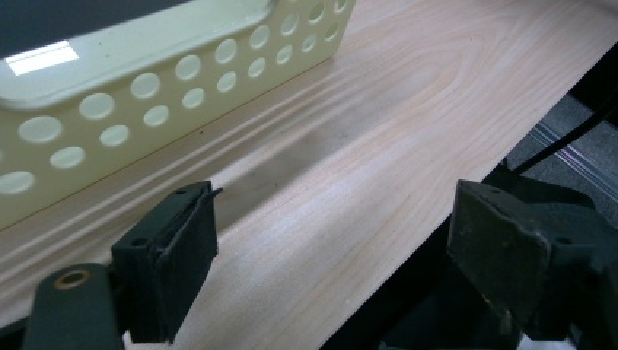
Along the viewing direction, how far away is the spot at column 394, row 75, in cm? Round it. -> 18 centimetres
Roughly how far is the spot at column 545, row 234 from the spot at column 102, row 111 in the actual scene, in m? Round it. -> 0.12 metres
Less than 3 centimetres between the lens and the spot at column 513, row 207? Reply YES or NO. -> NO
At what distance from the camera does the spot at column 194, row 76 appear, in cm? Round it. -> 11 centimetres
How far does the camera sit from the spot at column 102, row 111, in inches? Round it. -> 4 inches
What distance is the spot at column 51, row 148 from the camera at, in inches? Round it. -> 4 inches
